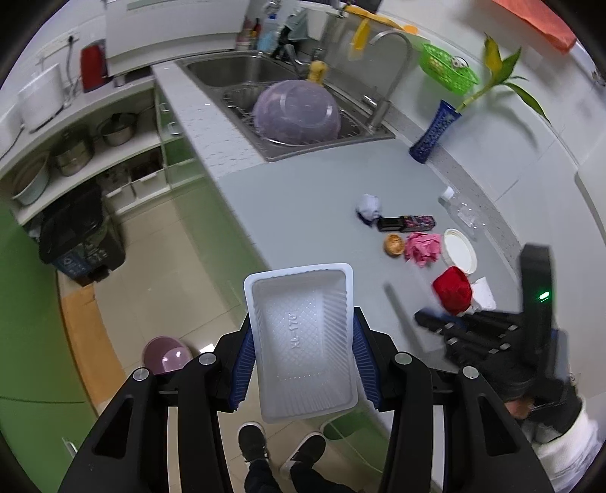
[INFO] front-most of pixel (230, 340), pixel (281, 267): pixel (230, 340)
[INFO] pixel (435, 236) vs pixel (109, 243) farther: pixel (109, 243)
[INFO] distance from camera to pixel (398, 200): 401 mm
[INFO] distance camera to pixel (328, 188): 361 mm
[INFO] range to pixel (216, 132): 364 mm
[INFO] pixel (328, 188)–pixel (281, 267) distance: 163 mm
